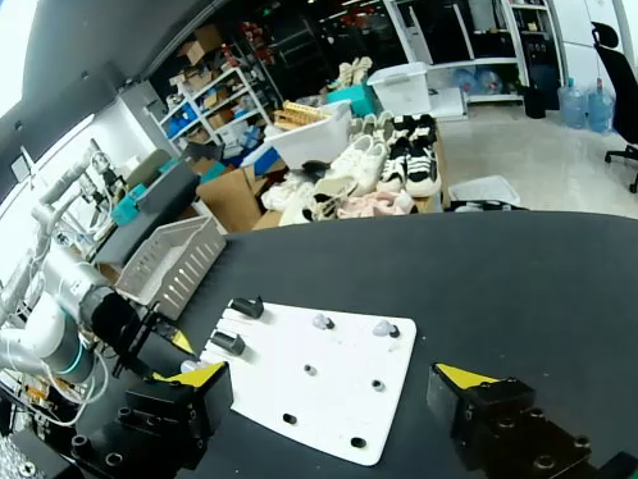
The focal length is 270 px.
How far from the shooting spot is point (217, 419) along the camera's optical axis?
0.076 metres

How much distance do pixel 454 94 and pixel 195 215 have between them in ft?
5.779

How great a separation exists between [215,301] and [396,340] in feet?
1.113

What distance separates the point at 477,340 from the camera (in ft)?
0.728

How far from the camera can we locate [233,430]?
257mm

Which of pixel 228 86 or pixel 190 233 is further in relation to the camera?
pixel 228 86

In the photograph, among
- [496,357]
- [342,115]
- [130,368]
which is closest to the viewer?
[496,357]

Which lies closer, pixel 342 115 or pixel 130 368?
pixel 130 368

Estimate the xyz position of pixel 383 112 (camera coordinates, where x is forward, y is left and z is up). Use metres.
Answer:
(1.276, -0.327, 0.675)

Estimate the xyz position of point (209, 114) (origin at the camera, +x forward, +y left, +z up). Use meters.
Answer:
(3.672, 1.708, 1.985)

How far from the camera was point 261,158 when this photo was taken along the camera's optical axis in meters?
2.186

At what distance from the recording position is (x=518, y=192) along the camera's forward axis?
4.322 ft

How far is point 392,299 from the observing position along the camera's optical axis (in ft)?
1.006

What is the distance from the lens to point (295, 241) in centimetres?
48.4

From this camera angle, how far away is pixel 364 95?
1264mm

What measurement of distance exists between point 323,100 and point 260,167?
2.882ft

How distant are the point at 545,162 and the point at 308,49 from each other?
311.5 centimetres

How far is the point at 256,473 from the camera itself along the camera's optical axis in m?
0.206

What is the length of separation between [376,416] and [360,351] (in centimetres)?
7.5

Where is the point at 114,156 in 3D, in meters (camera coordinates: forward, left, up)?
(3.568, 3.544, 1.542)

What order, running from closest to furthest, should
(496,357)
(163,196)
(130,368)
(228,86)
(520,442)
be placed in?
(520,442) < (496,357) < (130,368) < (163,196) < (228,86)

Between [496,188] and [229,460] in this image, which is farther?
[496,188]

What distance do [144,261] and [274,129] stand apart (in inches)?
37.29
